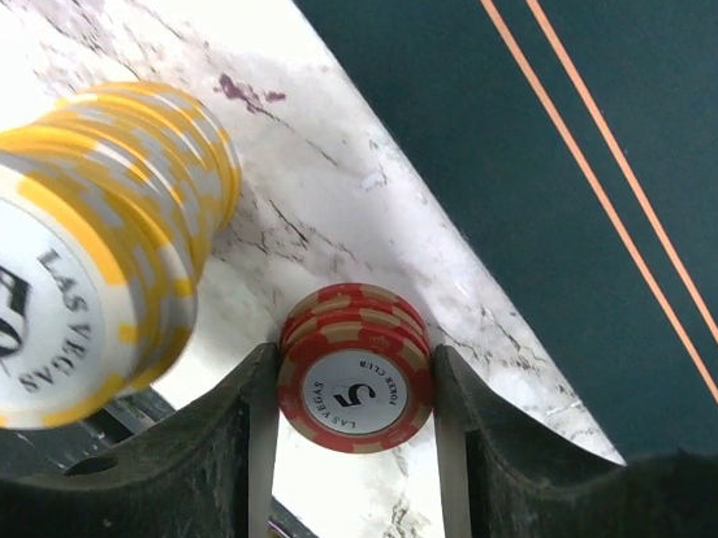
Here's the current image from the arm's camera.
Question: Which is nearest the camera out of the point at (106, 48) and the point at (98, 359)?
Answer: The point at (98, 359)

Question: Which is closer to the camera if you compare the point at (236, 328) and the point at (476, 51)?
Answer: The point at (476, 51)

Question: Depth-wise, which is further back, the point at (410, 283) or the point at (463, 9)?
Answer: The point at (410, 283)

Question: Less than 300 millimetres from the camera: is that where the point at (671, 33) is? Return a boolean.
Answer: True

